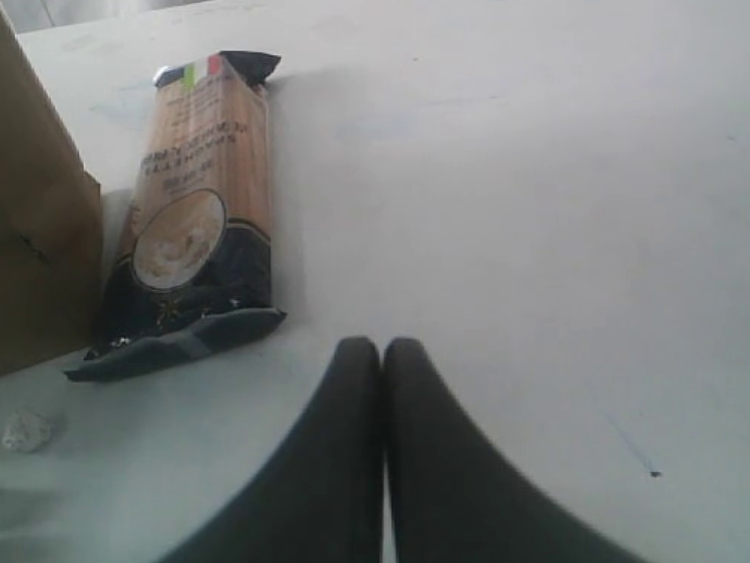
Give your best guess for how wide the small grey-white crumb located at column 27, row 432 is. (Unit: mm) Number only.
21
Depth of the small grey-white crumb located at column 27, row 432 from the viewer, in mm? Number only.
328
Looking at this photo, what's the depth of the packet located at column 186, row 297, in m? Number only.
0.336
